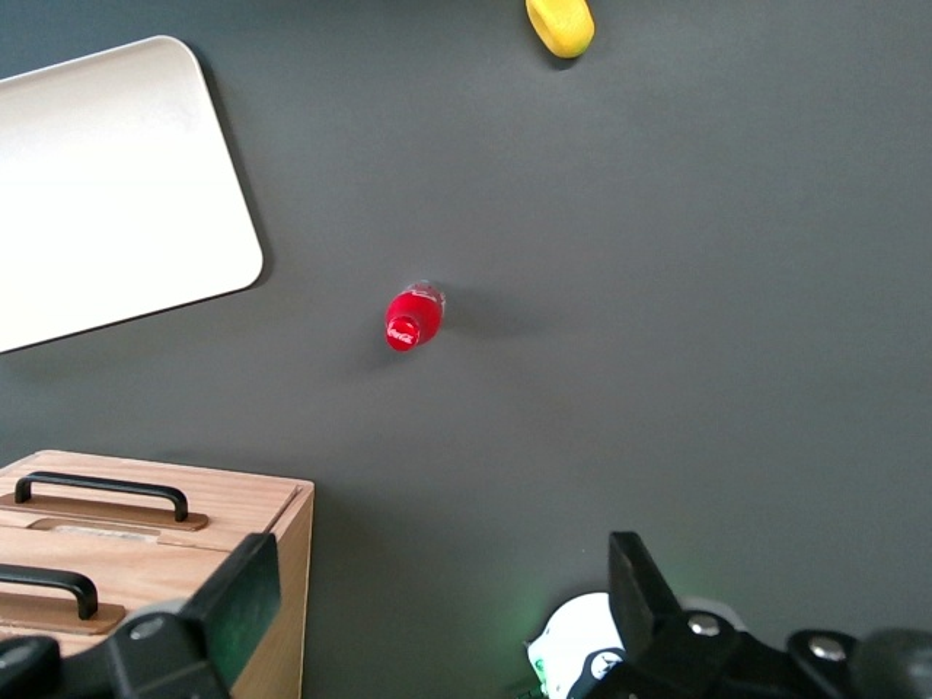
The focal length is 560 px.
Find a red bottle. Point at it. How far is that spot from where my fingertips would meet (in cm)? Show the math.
Where the fingertips would meet: at (437, 543), depth ≈ 15.5 cm
Red bottle: at (415, 312), depth ≈ 49.5 cm
Ahead = object depth - fingertip depth = 49.5 - 15.5 = 34.0 cm
Right of the fingertips ≈ -4.0 cm
Down from the fingertips ≈ -8.7 cm
Distance = √(ahead² + right² + down²) = √(34.0² + (-4.0)² + (-8.7)²) = 35.3 cm
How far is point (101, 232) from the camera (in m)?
0.615
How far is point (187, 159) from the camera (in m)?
0.599
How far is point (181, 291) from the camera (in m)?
0.632
